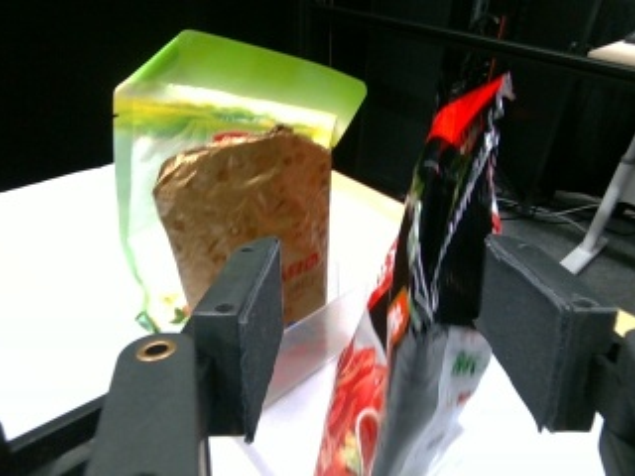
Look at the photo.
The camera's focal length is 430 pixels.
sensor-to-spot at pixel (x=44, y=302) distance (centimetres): 36
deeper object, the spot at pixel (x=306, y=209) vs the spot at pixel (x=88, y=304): spot at pixel (x=88, y=304)
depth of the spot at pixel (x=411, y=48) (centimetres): 148
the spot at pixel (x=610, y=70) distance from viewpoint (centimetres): 84
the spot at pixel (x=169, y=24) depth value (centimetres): 122
